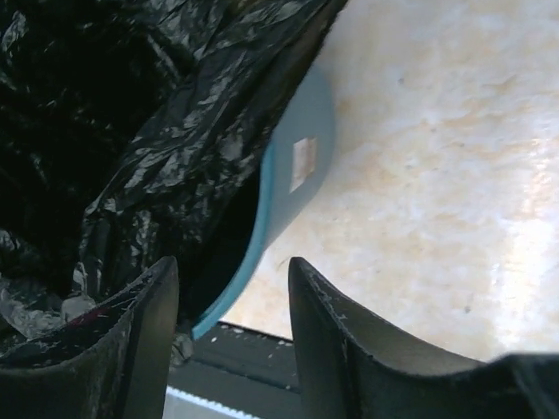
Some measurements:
<question>What is the depth value of the spot at (480, 91) (m)? No need to be exact. Number only.</question>
<answer>0.40</answer>
<question>What distance separates the spot at (541, 98) from the camera (m)? No need to be exact. Number only.</question>
<answer>0.39</answer>
<question>What distance is the spot at (129, 124) from the camera at (m)? No need to be exact. Number only.</question>
<answer>0.35</answer>
<question>How far away from the viewer does the spot at (476, 166) sit (m)? No need to be exact. Number only.</question>
<answer>0.42</answer>
<question>How far from the camera would you say the spot at (111, 382) is (m)? No need to be exact. Number only.</question>
<answer>0.07</answer>
<question>Estimate depth: the spot at (413, 149). [m] No need to be exact. Number only.</question>
<answer>0.43</answer>
<question>How far does the camera sit from the spot at (320, 267) (m)? No need to be exact. Number only.</question>
<answer>0.49</answer>
